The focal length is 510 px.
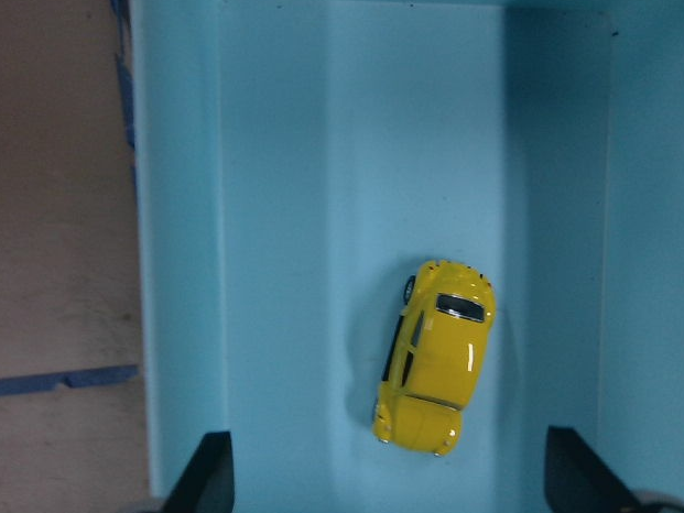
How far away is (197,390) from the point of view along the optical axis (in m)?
0.24

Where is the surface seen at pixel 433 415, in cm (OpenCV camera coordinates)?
(4.8, 8.3, 26.5)

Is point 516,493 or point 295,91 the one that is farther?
point 516,493

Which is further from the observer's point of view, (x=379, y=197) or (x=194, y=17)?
(x=379, y=197)

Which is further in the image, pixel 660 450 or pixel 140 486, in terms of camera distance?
pixel 140 486

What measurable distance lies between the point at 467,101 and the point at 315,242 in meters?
0.12

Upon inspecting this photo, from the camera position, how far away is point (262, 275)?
28.4 centimetres

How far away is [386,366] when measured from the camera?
0.937 ft

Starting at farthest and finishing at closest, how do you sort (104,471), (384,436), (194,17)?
(104,471) → (384,436) → (194,17)

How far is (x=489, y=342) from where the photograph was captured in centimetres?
29.3

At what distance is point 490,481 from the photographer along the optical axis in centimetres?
30.0

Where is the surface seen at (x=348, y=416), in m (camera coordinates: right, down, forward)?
(0.004, 0.092, 0.293)

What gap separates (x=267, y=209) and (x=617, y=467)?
24.8 centimetres

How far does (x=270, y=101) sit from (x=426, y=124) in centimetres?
8.6

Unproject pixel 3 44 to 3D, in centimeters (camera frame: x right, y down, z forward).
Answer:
(-17.9, -11.2, 27.0)

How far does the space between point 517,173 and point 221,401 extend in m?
0.21

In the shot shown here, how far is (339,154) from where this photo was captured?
28.0 centimetres

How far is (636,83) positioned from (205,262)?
0.25m

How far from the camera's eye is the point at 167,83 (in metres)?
0.20

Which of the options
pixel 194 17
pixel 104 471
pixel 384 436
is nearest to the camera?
pixel 194 17

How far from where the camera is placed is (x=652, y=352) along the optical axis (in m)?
0.26

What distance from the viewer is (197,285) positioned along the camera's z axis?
24.5 centimetres

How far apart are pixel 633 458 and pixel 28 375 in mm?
340
